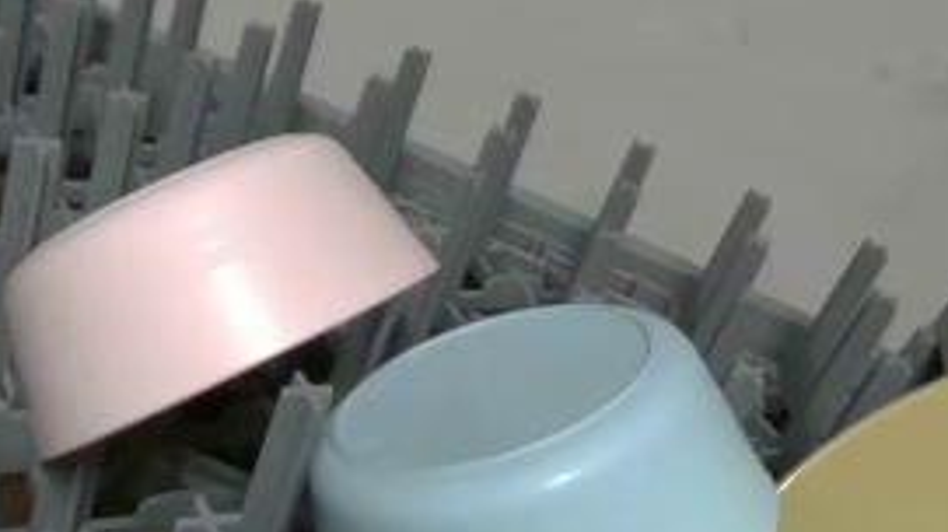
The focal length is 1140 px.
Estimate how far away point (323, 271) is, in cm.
26.6
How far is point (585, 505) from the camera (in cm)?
23.4
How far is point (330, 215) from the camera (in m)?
0.276
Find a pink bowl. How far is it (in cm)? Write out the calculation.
Pixel: (225, 281)
Endpoints: (20, 364), (379, 190)
Span in the image = √((379 - 20)² + (364 - 190)²) = 399 px
Real span ≈ 9.8 cm
Depth = focal length · real span / span in the image = 1140 · 9.8 / 399 = 28.0 cm
